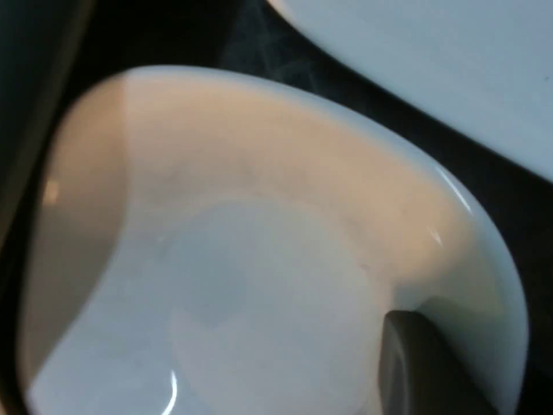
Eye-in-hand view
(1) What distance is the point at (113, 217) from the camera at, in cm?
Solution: 13.4 cm
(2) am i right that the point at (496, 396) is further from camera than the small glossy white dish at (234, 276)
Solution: nope
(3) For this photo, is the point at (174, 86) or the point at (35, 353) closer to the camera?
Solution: the point at (174, 86)
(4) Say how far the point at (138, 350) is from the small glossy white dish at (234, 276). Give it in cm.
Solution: 3.5 cm
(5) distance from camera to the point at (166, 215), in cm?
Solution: 13.3 cm
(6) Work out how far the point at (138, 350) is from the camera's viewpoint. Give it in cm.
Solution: 14.2 cm
